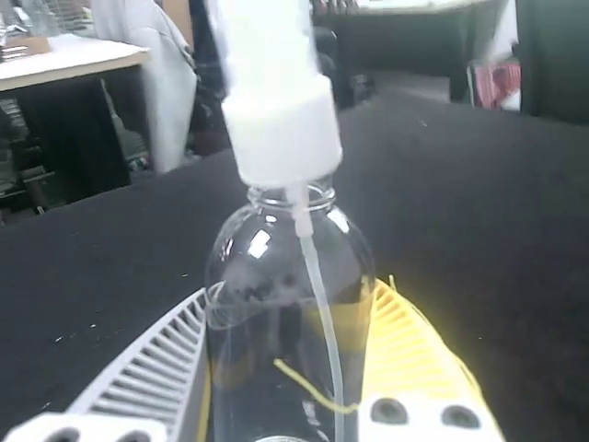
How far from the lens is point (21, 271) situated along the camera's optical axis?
0.963ft

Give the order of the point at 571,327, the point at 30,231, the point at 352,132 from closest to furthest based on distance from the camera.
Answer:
the point at 571,327 → the point at 30,231 → the point at 352,132

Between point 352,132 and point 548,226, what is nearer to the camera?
point 548,226

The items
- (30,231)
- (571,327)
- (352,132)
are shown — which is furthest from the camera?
(352,132)

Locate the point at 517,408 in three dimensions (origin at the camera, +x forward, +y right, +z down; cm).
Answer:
(16.7, 9.3, 7.7)

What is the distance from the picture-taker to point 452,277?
0.793 feet

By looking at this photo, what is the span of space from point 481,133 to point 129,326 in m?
0.383

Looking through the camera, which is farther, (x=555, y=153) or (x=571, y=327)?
(x=555, y=153)

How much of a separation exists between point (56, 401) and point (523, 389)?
0.205 m

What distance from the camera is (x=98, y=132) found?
115.5 cm

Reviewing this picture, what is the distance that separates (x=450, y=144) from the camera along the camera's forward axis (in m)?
0.417

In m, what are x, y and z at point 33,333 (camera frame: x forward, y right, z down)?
(0.235, -0.140, 0.066)

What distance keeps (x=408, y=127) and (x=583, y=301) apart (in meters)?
0.296

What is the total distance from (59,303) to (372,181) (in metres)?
0.252

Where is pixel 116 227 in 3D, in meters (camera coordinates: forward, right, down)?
(0.325, -0.130, 0.009)

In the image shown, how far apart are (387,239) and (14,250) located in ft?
0.910

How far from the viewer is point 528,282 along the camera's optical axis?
0.232 meters

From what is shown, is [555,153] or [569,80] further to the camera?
[569,80]

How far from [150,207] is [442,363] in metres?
0.299

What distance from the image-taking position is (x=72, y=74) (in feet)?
3.405

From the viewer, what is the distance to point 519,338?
0.198 metres

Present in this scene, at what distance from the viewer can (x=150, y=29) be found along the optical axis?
1.257 meters

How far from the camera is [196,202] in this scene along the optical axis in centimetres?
35.0
